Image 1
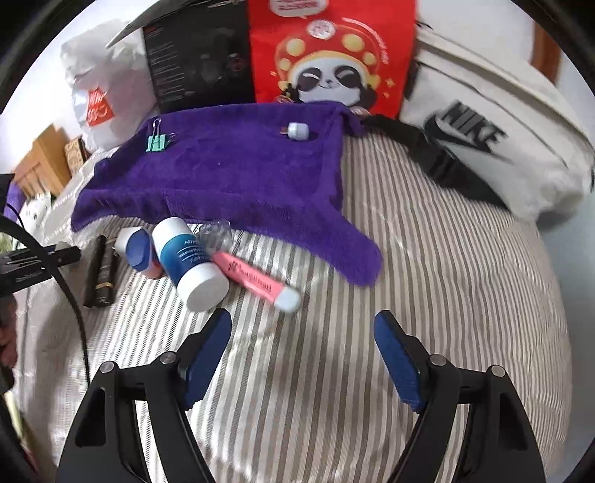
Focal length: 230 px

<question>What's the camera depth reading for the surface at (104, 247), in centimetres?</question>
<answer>17.7</answer>
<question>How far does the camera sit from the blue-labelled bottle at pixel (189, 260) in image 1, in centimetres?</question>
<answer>14.1</answer>
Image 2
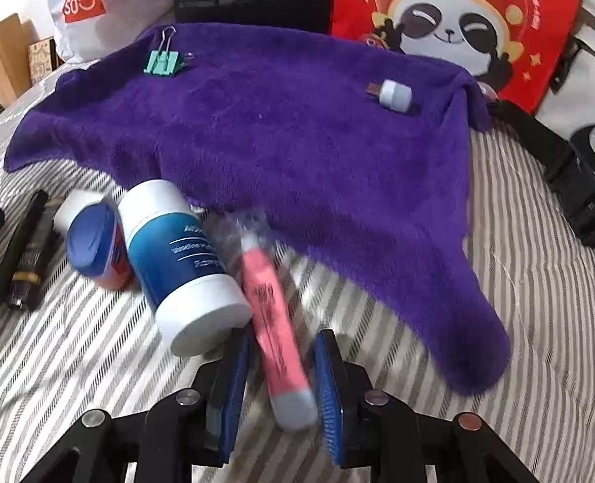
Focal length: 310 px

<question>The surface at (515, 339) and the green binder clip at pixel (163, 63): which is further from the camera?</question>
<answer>green binder clip at pixel (163, 63)</answer>
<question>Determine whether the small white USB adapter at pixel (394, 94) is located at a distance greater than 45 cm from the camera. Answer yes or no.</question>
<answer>No.</answer>
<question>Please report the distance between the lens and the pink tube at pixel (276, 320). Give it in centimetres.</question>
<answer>11.9</answer>
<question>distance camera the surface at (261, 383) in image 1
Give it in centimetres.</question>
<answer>12.8</answer>
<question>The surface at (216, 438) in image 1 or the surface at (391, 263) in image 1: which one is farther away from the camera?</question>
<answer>surface at (391, 263) in image 1</answer>
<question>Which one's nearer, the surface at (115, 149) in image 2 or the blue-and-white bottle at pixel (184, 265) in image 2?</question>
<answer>blue-and-white bottle at pixel (184, 265) in image 2</answer>
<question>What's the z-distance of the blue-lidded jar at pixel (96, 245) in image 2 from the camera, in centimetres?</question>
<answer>11.2</answer>
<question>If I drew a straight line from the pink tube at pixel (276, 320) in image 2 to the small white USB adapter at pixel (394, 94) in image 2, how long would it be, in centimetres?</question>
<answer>19.4</answer>
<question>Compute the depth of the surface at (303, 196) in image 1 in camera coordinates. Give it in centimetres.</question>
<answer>21.1</answer>
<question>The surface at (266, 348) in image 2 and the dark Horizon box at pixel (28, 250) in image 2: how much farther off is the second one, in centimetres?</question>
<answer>2.1</answer>
